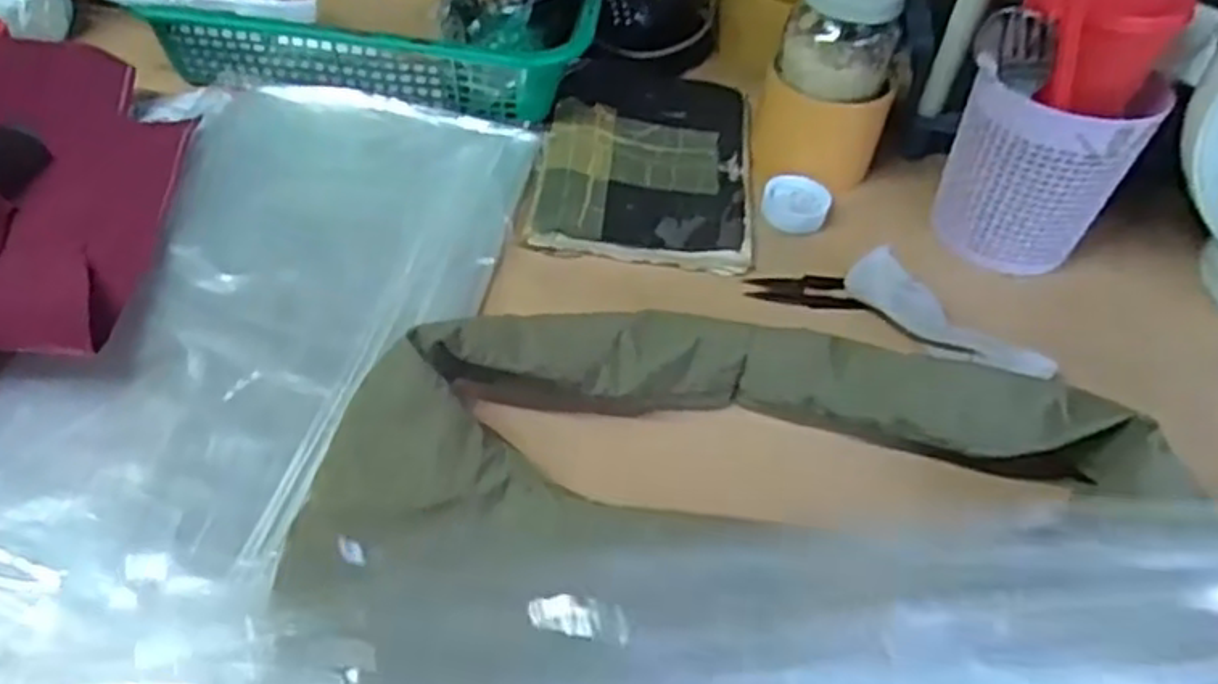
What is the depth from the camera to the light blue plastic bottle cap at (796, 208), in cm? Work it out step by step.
Edge pixels: (759, 205), (832, 205)
True span parallel to the image plane ≈ 4.8 cm
Span in the image = 832 − 759 = 73 px
Focal length ≈ 930 px
Depth = focal length × true span ÷ span in the image = 930 × 4.8 ÷ 73 = 61.2 cm
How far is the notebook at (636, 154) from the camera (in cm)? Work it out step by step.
Edge pixels: (522, 205), (750, 205)
True span parallel to the image plane ≈ 16.0 cm
Span in the image = 750 − 522 = 228 px
Depth = focal length × true span ÷ span in the image = 930 × 16.0 ÷ 228 = 65.3 cm
